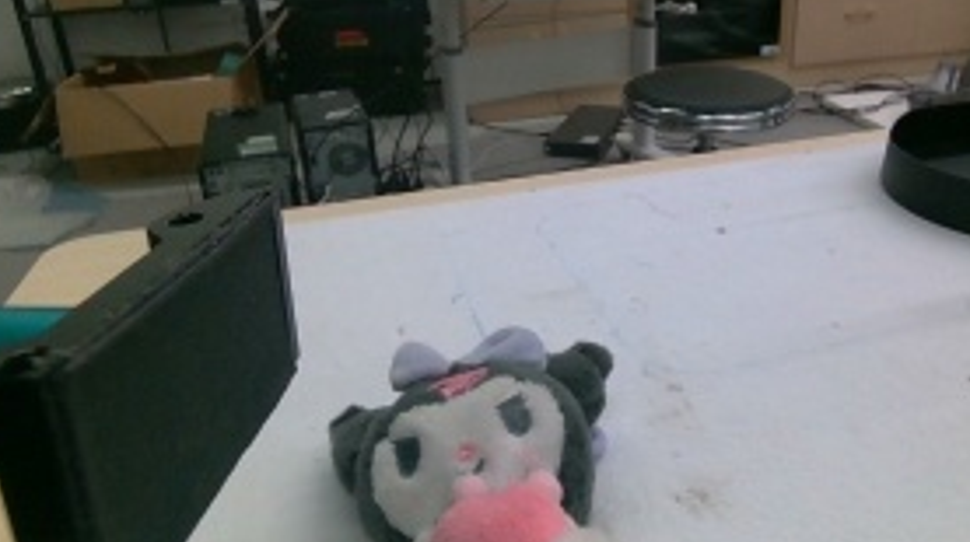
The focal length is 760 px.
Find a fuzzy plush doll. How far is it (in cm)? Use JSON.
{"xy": [460, 463], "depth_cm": 18.3}
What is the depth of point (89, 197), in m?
2.167
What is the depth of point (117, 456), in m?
0.061
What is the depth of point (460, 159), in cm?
193.5
